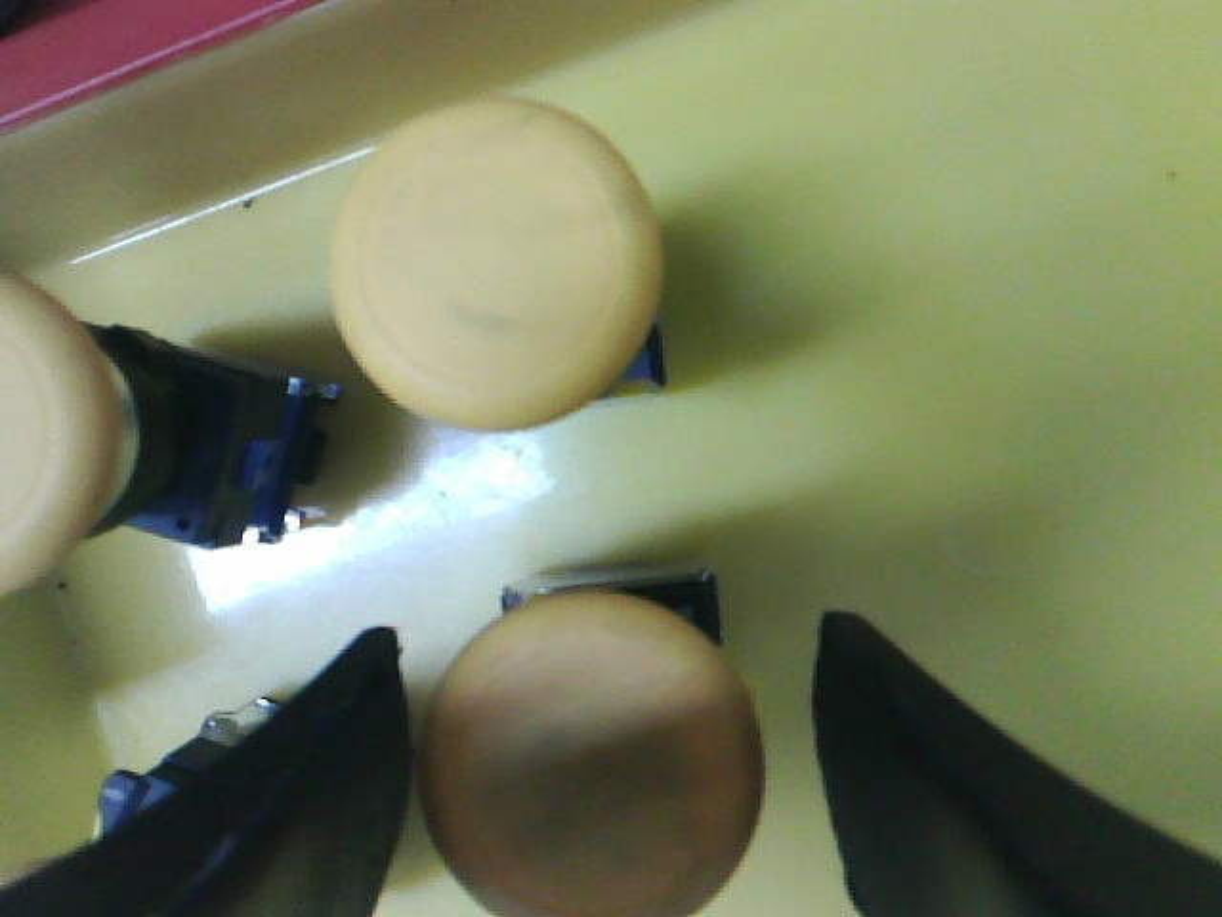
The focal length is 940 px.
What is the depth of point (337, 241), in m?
0.110
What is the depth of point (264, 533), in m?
0.162
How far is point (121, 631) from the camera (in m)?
0.185
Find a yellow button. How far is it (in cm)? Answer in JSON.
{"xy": [499, 247], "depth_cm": 10.7}
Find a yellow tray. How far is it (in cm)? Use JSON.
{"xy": [940, 425], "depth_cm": 17.6}
